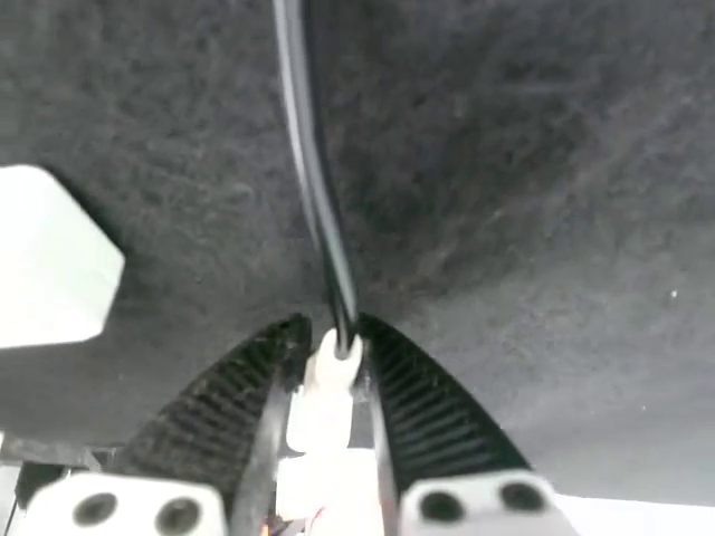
Looking through the camera, the point at x=189, y=288 is about 122 mm away.
Straight-line distance, the point at x=463, y=198 to the point at x=642, y=208: 38 mm.
Judging by eye, the point at x=463, y=198 is 99 mm from the camera.
From where the picture was taken, the point at x=675, y=64 is about 76 mm away.
Looking through the camera, the point at x=636, y=294 is about 132 mm away.
When the point at x=642, y=208 and the point at x=351, y=92 are compared by camera distance, the farther is the point at x=642, y=208.
In camera coordinates, the point at x=48, y=220 has a depth of 88 mm.
